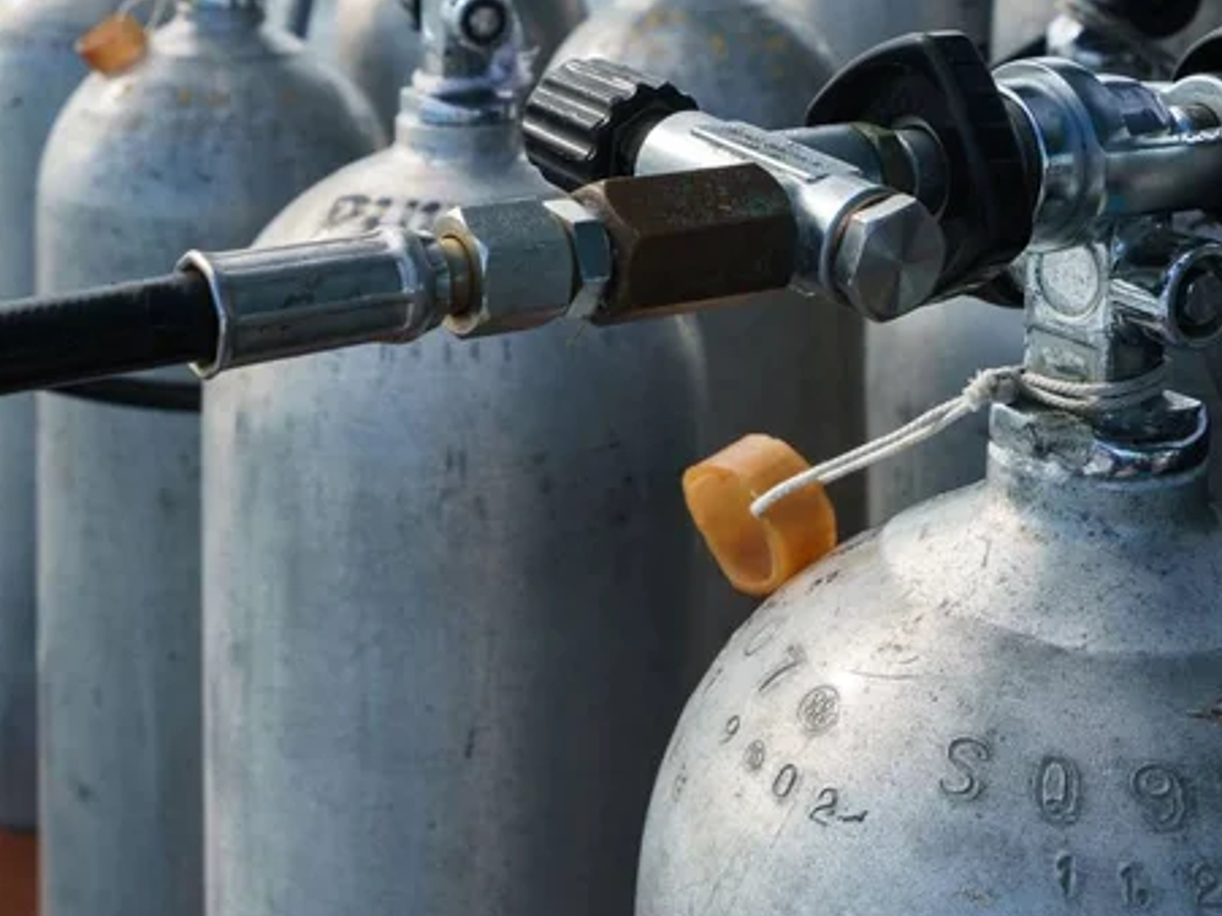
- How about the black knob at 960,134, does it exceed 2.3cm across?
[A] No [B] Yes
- B
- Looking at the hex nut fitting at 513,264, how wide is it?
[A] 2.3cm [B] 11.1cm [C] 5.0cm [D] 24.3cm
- A
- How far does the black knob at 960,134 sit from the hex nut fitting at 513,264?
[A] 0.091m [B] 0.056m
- A
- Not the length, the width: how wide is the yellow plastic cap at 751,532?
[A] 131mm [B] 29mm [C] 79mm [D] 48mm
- B
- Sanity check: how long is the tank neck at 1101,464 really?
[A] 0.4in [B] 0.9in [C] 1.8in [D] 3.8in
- C
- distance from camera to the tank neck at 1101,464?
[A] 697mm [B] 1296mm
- A
